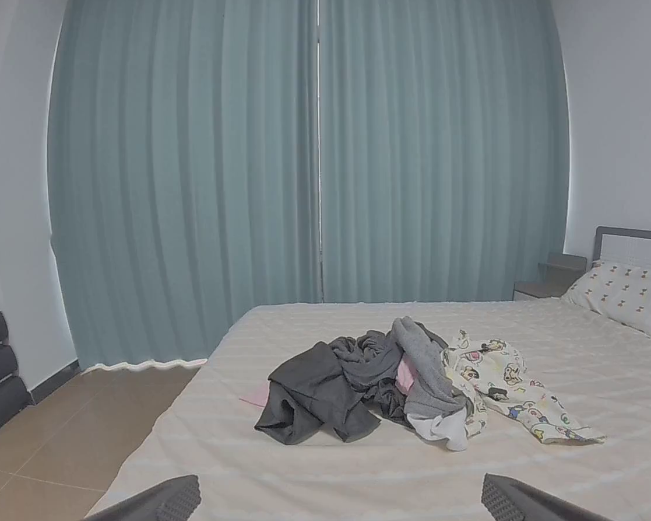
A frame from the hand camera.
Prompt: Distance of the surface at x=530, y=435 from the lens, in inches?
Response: 16.0

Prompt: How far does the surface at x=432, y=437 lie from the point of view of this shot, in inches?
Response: 16.4

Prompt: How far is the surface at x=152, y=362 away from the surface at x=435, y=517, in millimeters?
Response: 1903

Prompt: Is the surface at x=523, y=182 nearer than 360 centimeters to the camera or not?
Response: yes

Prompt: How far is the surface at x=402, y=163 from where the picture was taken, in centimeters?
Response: 165.0

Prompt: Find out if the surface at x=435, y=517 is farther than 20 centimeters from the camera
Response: yes

